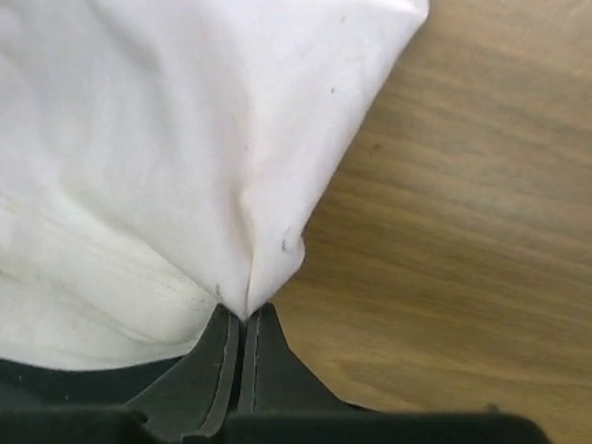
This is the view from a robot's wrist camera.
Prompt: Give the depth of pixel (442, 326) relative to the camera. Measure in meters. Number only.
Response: 0.207

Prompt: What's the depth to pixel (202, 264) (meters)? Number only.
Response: 0.144

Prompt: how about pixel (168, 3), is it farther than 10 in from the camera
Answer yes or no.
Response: no

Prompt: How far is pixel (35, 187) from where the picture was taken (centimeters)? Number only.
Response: 17.0

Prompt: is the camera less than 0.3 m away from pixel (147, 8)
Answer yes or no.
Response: yes

